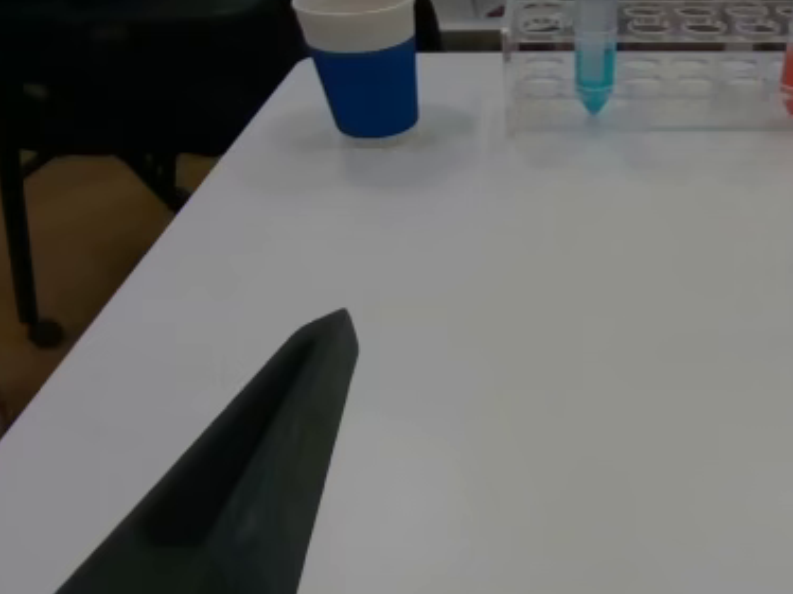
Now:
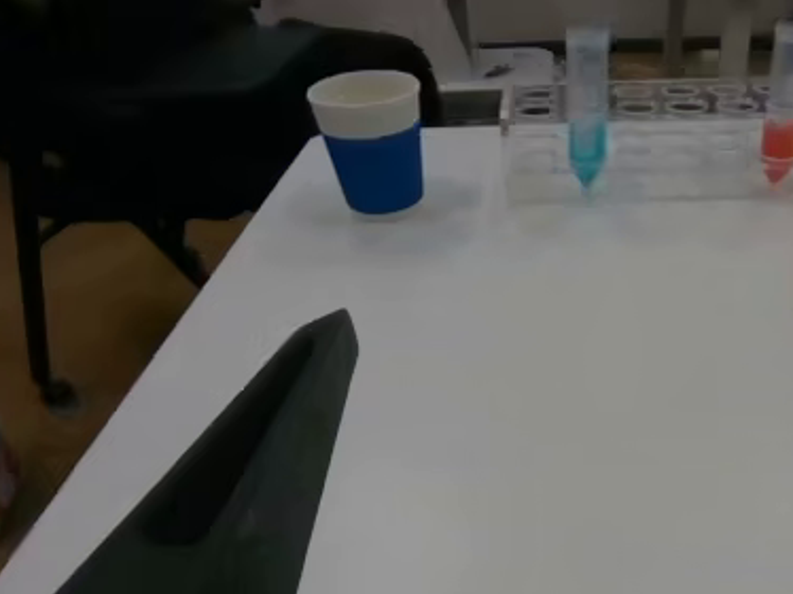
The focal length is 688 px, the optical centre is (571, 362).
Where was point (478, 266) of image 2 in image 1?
[475, 195]
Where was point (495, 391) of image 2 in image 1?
[491, 326]
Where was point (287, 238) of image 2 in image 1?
[271, 163]
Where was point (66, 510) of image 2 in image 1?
[26, 441]
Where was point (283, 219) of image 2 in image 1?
[267, 143]
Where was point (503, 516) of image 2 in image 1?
[498, 457]
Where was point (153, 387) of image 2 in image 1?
[124, 314]
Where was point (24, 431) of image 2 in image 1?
[12, 371]
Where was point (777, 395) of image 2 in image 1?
out of view
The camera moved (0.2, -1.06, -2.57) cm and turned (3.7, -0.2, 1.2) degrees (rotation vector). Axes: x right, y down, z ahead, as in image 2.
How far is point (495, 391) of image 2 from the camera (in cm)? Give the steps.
Match in image 1: (491, 326)
Lens distortion: small
Without the rotation = (491, 326) rotated by (-3.7, 0.2, -1.2) degrees = (493, 372)
Parallax in y = 372 − 391 = -19 px
Pixels from centre = 372 − 362 = 10 px
Depth = (focal length × move down − pixels from centre × move ahead) ÷ parallax = (688 × (-1.06) − 10 × (-2.57)) ÷ (-19) = (-729.28 − (-25.7)) ÷ (-19) = -703.58 ÷ (-19) = 37.0 cm
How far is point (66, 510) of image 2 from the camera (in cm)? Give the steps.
Match in image 1: (26, 441)
Lens distortion: small
Without the rotation = (26, 441) rotated by (-3.7, 0.2, -1.2) degrees = (27, 498)
Parallax in x = 27 − 66 = -39 px
Pixels from centre = 27 − 571 = -544 px
Depth = (focal length × move right − pixels from centre × move ahead) ÷ parallax = (688 × 0.2 − (-544) × (-2.57)) ÷ (-39) = (137.6 − 1398.08) ÷ (-39) = -1260.48 ÷ (-39) = 32.3 cm
